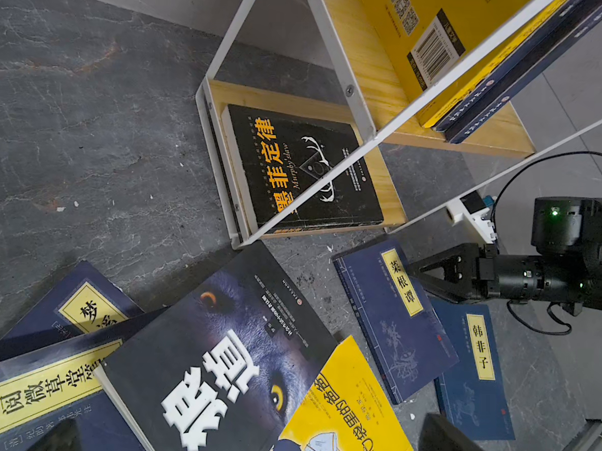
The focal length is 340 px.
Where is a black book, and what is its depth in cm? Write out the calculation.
Pixel: (210, 378)
Edges: (172, 307), (276, 440)
Size in pixels = √((276 − 172)² + (440 − 307)²) = 169 px
Physical size ≈ 14.3 cm
Distance = focal length × physical size / size in pixels = 340 × 14.3 / 169 = 28.8 cm
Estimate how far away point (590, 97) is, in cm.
66.3
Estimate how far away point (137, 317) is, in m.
0.294
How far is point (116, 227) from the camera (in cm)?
33.4
